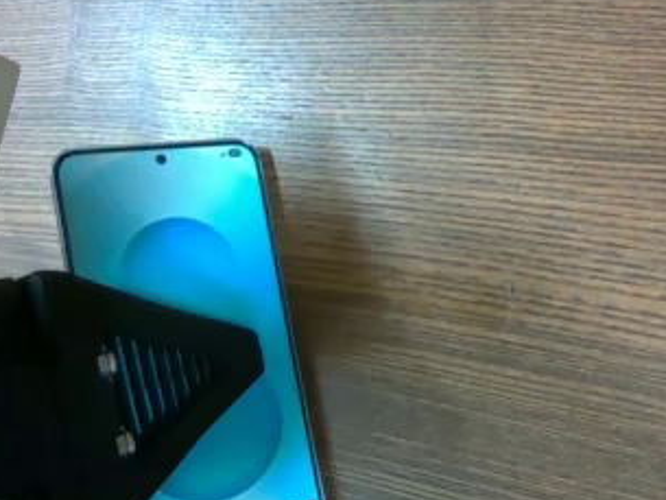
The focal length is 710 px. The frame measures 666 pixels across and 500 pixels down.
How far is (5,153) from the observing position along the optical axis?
31.1cm

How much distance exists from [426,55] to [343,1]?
0.123 ft

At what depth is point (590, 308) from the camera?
8.40 inches

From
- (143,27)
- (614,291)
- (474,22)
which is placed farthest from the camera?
(143,27)

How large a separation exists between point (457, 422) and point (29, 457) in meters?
0.130

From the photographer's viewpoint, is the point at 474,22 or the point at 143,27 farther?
the point at 143,27

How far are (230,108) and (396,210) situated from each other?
0.076 m

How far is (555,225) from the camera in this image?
0.718 ft

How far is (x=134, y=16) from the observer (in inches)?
11.32

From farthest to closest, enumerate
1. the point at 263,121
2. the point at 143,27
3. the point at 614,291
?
the point at 143,27, the point at 263,121, the point at 614,291

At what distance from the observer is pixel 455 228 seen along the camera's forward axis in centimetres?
23.2

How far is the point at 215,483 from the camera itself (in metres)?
0.220

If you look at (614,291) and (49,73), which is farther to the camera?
(49,73)

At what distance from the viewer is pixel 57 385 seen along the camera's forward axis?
0.537 ft

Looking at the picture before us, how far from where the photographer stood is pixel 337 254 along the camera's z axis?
248 millimetres

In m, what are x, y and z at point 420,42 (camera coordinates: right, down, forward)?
(0.030, -0.069, 0.239)

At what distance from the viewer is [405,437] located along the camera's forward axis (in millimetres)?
235

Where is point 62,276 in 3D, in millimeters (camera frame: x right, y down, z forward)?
(-65, 6, 173)

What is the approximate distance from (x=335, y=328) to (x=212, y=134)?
8.7cm

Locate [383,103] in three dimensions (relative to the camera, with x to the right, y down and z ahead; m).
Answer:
(0.017, -0.049, 0.244)

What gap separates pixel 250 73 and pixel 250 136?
2.3 cm

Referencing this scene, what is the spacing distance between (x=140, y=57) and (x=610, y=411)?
215 millimetres
